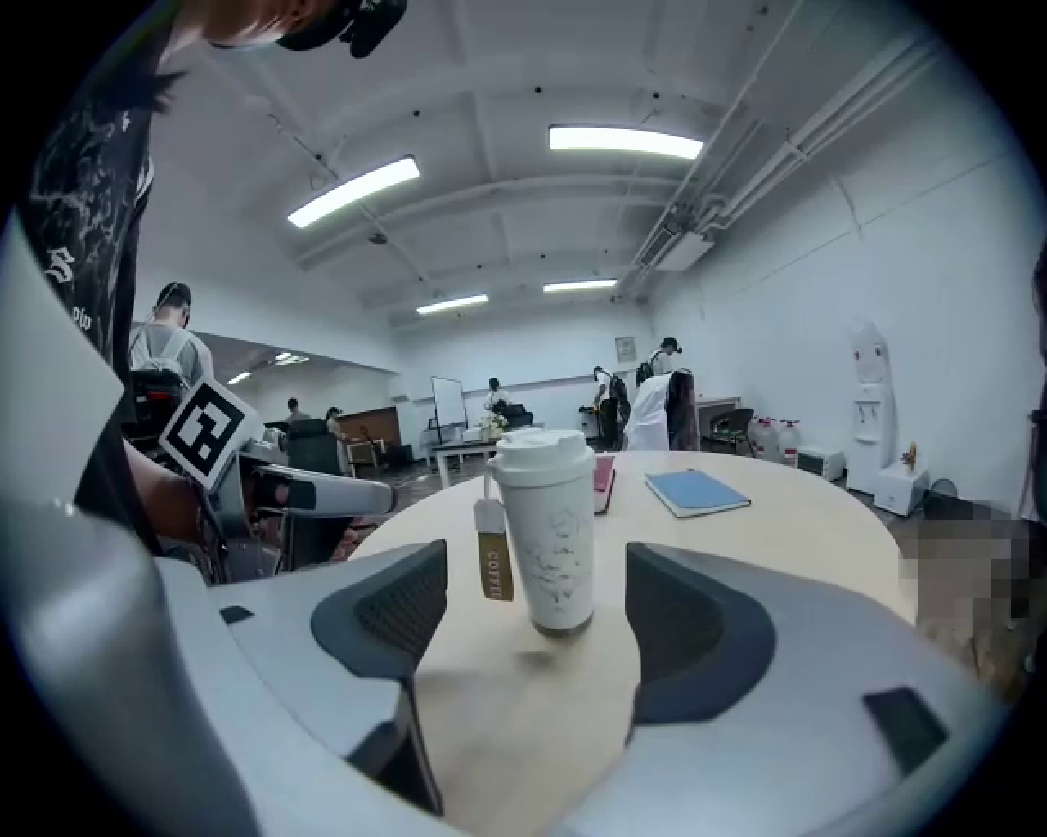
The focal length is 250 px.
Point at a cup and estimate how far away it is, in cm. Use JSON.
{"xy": [543, 527], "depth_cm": 17.9}
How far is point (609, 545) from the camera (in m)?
0.352
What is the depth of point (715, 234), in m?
2.493
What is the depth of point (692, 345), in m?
3.711
